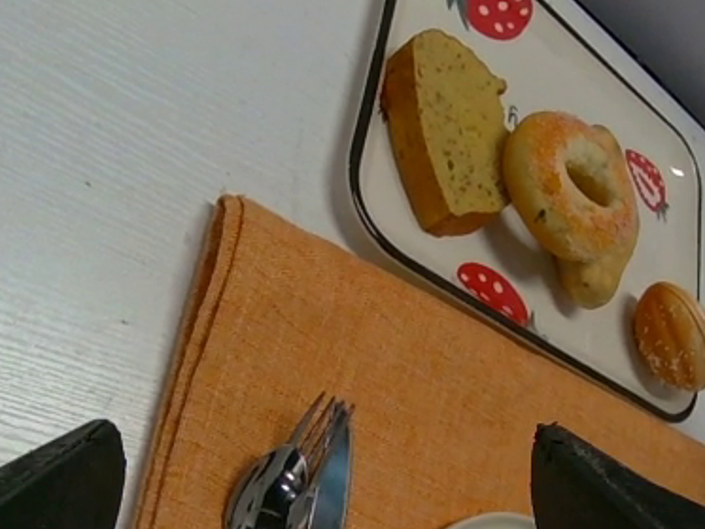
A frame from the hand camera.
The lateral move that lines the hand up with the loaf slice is 57 millimetres right.
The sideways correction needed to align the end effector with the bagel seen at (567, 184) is 131 millimetres right.
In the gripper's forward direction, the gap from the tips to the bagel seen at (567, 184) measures 273 millimetres.
